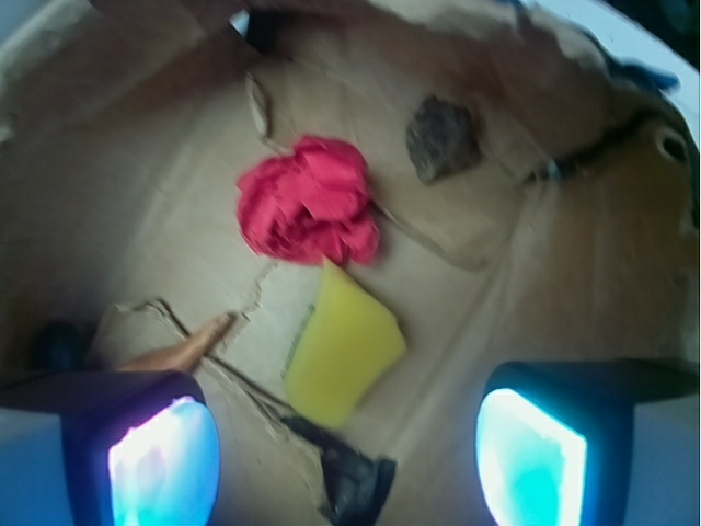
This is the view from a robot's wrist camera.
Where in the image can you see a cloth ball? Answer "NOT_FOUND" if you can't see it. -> (x=310, y=199)
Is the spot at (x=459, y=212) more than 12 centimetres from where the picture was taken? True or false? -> True.
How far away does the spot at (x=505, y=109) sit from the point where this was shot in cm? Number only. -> 15.0
